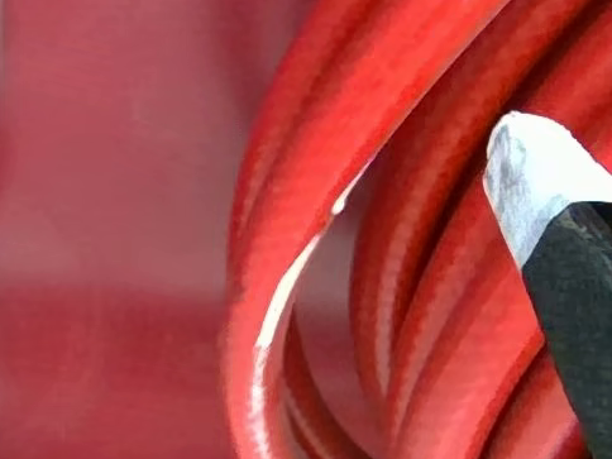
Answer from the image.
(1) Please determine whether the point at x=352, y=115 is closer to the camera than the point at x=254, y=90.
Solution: yep
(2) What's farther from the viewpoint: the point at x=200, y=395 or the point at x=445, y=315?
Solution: the point at x=200, y=395
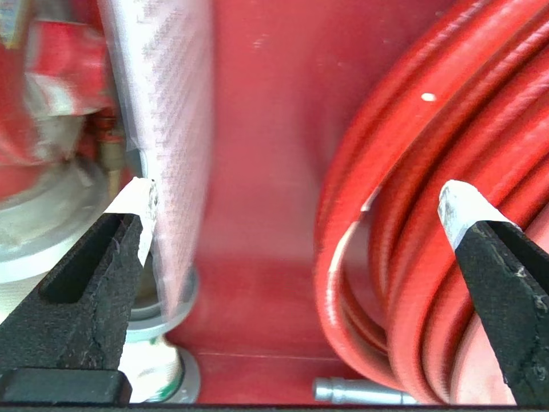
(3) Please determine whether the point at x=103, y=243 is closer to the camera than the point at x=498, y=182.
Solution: yep
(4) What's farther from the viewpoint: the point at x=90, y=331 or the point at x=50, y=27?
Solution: the point at x=50, y=27
